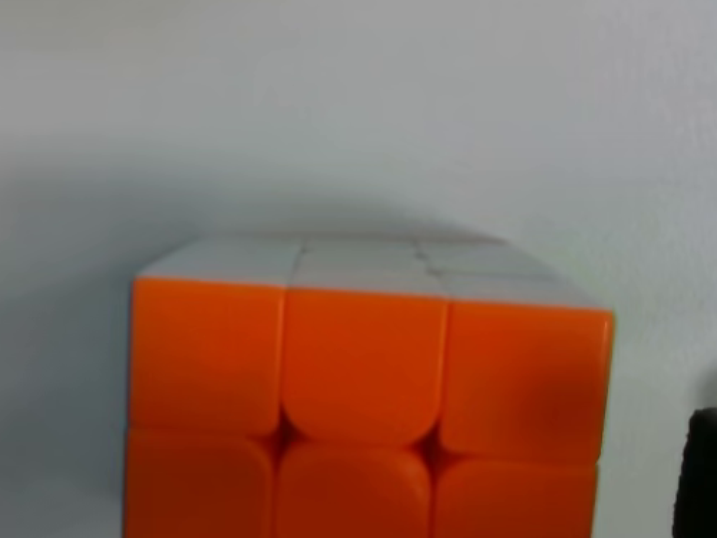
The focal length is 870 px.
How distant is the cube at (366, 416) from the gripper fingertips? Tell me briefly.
The gap from the gripper tips to the cube at (366, 416) is around 2.9 cm.
